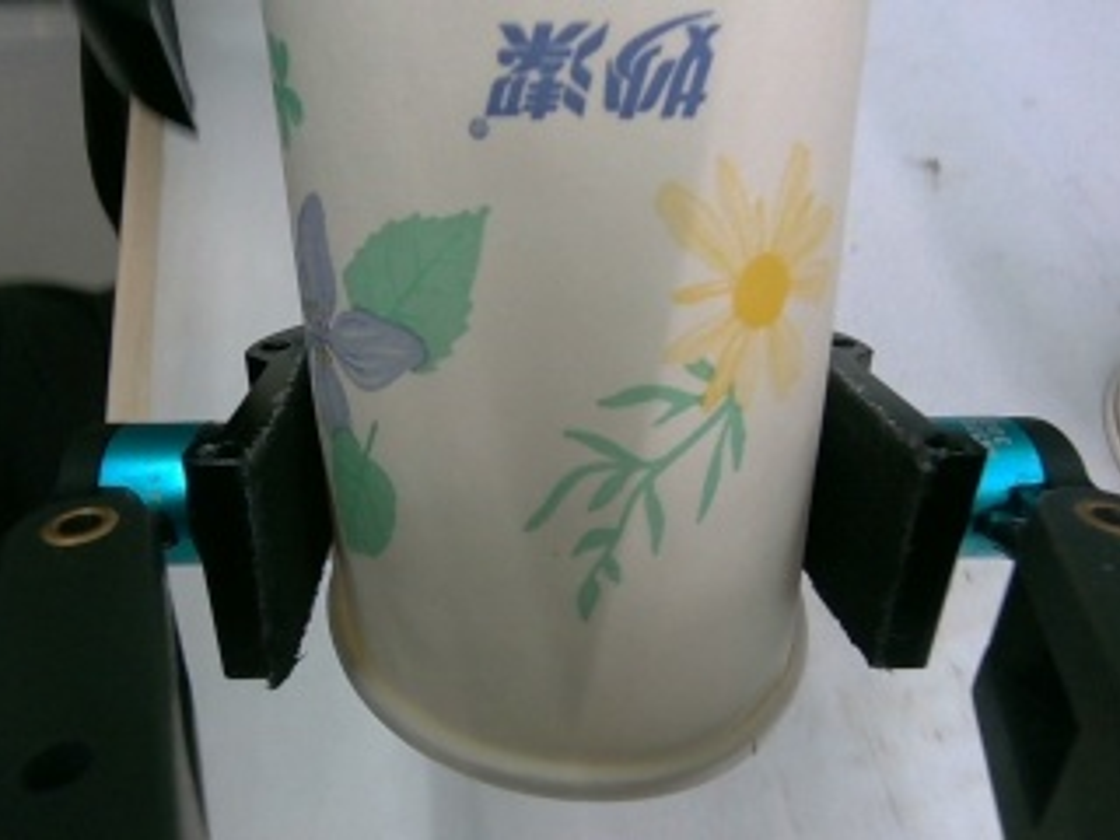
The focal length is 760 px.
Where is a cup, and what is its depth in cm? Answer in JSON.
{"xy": [572, 351], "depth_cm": 6.9}
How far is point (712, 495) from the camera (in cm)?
7.7
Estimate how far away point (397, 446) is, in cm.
7.7
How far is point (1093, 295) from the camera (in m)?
0.236
